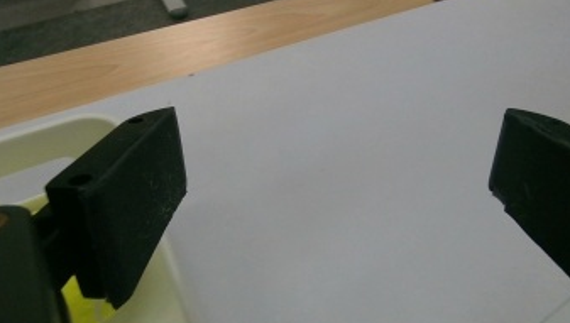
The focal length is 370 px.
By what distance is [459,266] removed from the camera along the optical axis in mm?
238

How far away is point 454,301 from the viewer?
0.225 metres

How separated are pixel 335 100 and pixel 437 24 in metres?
0.175

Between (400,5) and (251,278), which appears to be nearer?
(251,278)

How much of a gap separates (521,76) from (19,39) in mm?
1596

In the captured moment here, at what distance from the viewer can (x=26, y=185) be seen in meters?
0.260

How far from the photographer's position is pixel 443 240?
24.8cm

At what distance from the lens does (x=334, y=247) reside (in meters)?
0.244

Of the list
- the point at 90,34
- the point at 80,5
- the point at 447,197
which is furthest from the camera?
the point at 80,5

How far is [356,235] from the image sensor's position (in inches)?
9.80

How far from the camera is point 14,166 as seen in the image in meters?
0.182

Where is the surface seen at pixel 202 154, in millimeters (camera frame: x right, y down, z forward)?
(-62, -5, 283)

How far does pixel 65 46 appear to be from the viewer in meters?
1.362

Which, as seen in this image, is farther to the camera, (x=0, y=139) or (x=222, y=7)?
(x=222, y=7)

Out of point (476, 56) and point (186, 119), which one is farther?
point (476, 56)

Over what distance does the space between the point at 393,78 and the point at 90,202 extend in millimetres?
315

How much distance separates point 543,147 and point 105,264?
94mm

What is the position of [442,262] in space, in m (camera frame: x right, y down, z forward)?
(0.106, 0.068, 0.239)

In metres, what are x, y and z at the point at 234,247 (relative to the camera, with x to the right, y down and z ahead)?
(-0.032, 0.056, 0.243)

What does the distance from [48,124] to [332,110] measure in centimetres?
20.3

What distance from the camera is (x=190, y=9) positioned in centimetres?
152.6

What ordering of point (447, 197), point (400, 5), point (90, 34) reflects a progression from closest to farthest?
point (447, 197) → point (400, 5) → point (90, 34)

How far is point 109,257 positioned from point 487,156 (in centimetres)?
29.8
